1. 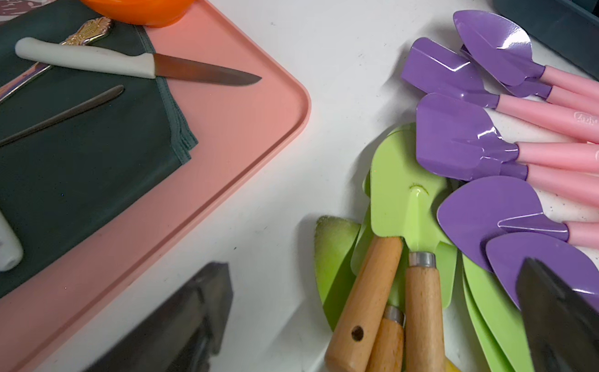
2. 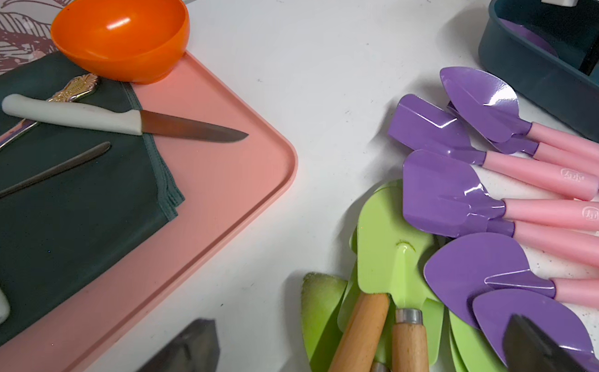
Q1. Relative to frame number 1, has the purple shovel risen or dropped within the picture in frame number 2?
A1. Dropped

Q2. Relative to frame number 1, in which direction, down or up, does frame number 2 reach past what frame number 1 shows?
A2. Up

